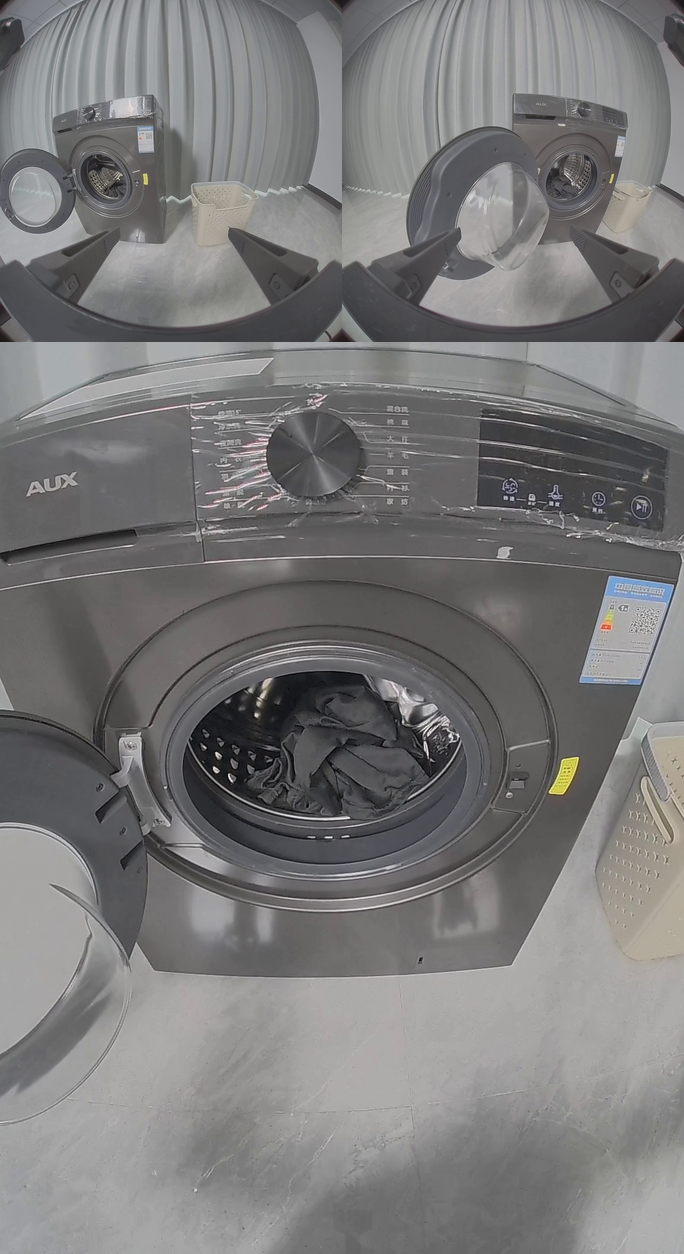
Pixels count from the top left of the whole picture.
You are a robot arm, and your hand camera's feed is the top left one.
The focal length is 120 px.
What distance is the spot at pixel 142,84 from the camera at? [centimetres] about 83.9 cm
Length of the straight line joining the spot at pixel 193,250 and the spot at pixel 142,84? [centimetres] about 132.3 cm
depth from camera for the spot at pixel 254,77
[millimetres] about 760 mm
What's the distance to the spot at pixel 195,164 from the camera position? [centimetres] about 110.2 cm
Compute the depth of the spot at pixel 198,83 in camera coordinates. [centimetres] about 83.9 cm
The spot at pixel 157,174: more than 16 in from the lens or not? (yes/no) yes
